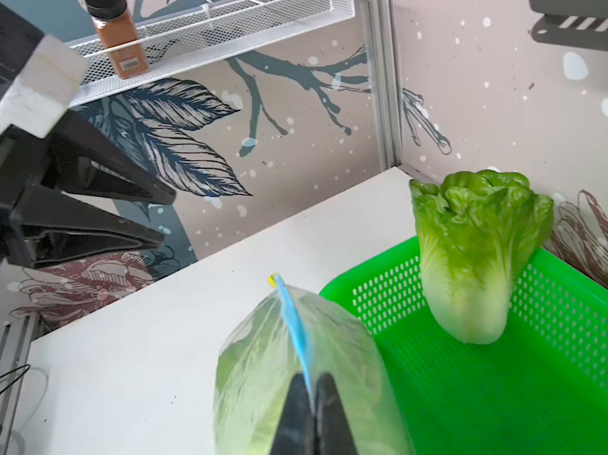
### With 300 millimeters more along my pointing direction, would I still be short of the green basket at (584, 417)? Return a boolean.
false

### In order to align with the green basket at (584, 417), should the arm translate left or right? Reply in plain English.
Compared with the jaws, the green basket at (584, 417) is off to the right.

